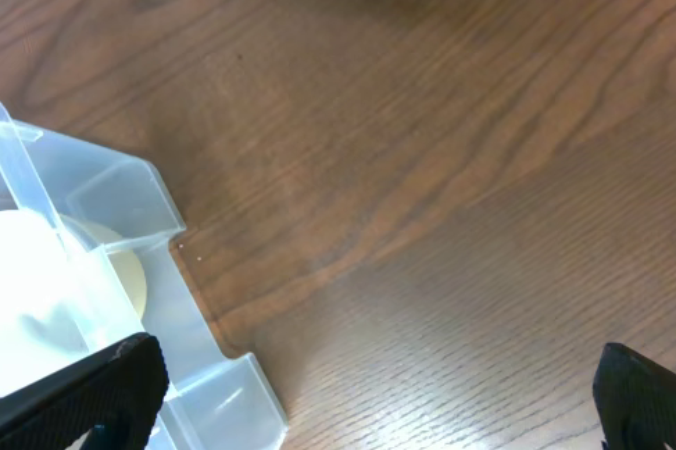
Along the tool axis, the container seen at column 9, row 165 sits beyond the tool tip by 0.125 meters.
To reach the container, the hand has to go left.
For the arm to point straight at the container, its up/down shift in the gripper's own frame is 0.004 meters up.
